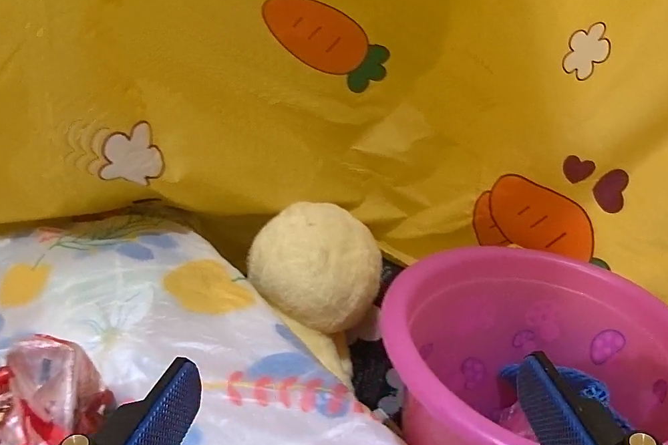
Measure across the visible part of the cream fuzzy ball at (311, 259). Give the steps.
Actual span ~ 13.7 cm
Opposite edges: (264, 225), (371, 302)
Span in pixels = sqrt((371 - 264)**2 + (302 - 225)**2) = 132 px
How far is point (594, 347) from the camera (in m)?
0.318
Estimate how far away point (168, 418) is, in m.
0.088
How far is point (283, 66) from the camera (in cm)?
43.1
